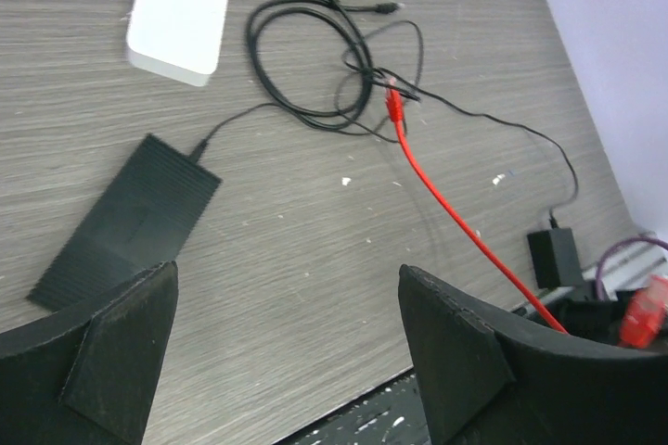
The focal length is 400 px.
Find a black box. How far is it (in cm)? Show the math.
Position in the image: (552, 243)
Edge pixels: (549, 230), (561, 285)
Size in the image = √((561 - 549)² + (285 - 230)²) = 56 px
Real size ≈ 6.6 cm
Distance = focal length · real size / size in the image = 400 · 6.6 / 56 = 47.1 cm
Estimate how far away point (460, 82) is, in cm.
51.0
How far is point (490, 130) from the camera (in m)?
0.516
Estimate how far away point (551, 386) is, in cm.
6.2
